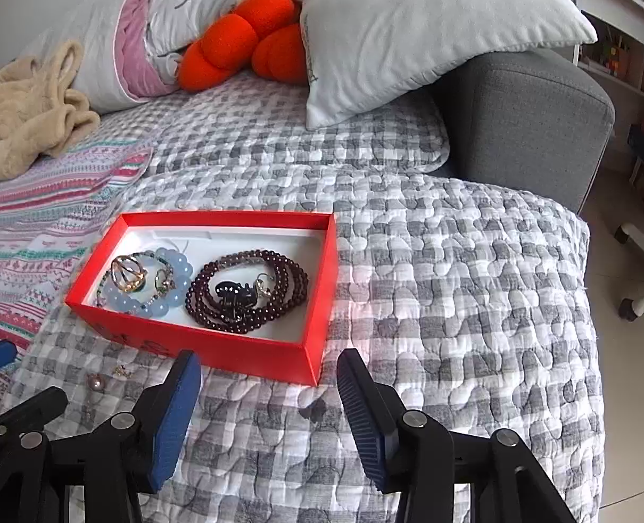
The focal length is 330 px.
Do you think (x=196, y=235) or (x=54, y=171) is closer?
(x=196, y=235)

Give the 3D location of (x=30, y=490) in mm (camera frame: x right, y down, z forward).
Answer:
(-59, 49, 34)

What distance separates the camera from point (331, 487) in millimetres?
149

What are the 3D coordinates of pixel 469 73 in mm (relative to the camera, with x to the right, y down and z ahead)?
(169, -202, 288)

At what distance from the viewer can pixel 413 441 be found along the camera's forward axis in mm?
72

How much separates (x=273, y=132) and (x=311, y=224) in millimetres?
282

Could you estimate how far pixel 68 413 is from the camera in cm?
17.5

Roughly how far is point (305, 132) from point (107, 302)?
336mm

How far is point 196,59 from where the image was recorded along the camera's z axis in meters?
0.582

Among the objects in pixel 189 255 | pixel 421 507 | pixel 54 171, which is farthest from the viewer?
pixel 54 171

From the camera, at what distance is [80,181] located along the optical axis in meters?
0.496

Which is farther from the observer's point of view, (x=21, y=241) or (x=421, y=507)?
(x=21, y=241)

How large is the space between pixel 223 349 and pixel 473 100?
334 millimetres

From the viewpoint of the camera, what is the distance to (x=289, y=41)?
1.665 ft

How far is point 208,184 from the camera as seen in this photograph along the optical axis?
1.140 ft

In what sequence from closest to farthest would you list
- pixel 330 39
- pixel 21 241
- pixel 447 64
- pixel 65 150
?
1. pixel 447 64
2. pixel 330 39
3. pixel 21 241
4. pixel 65 150

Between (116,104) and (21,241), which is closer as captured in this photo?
(21,241)

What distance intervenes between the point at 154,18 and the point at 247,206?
81.0cm

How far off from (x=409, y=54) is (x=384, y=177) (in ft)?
0.499

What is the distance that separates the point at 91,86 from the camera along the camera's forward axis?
629mm

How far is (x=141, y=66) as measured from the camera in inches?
25.27

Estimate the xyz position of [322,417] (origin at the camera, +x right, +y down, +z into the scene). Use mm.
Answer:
(3, 92, 178)

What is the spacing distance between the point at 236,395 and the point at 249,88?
62.9 centimetres
